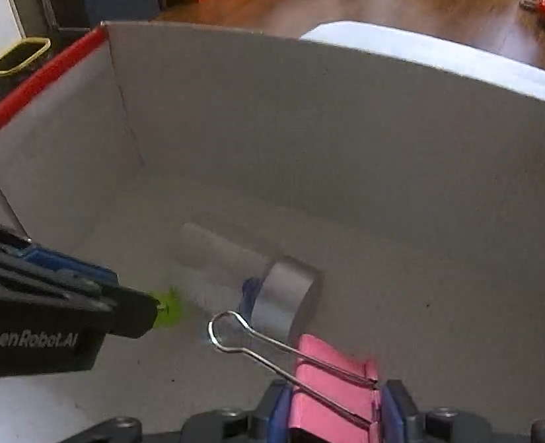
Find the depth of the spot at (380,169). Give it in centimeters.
about 23.6 centimeters
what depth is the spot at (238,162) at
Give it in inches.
about 11.1 inches
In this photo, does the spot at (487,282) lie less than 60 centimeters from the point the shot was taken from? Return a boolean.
true
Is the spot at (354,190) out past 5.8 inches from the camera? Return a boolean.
true
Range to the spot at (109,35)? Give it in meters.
about 0.256 meters
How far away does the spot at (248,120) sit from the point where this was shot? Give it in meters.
about 0.257 meters
